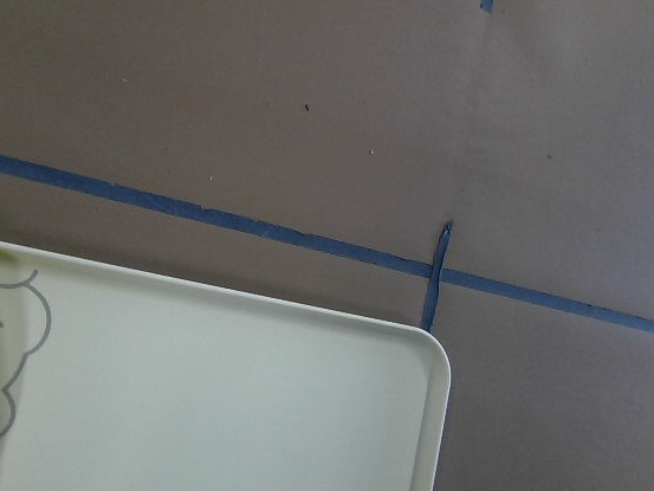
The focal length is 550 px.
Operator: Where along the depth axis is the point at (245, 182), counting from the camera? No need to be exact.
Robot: 36 cm
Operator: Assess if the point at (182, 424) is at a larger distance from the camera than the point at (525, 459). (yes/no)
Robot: no
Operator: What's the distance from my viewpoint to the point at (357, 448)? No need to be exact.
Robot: 36 cm
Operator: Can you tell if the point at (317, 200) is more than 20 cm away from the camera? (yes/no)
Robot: yes
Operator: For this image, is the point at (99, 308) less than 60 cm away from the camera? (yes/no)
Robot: yes
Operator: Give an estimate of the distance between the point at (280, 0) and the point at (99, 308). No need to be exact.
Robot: 23 cm
